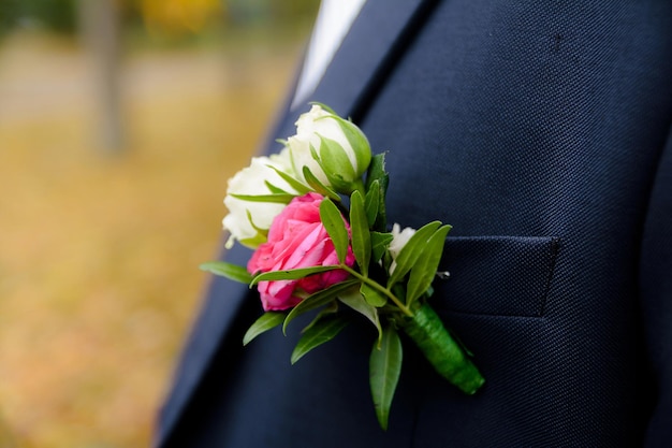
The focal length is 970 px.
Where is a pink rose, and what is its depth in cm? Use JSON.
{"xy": [296, 253], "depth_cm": 29.0}
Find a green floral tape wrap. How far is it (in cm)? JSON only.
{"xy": [442, 349], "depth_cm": 30.7}
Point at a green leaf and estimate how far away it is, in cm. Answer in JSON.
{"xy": [385, 373], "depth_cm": 30.2}
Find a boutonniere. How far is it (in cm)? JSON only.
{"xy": [340, 253], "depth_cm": 29.0}
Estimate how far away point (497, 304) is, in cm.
30.9
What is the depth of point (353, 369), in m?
0.345
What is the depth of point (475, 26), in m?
0.323
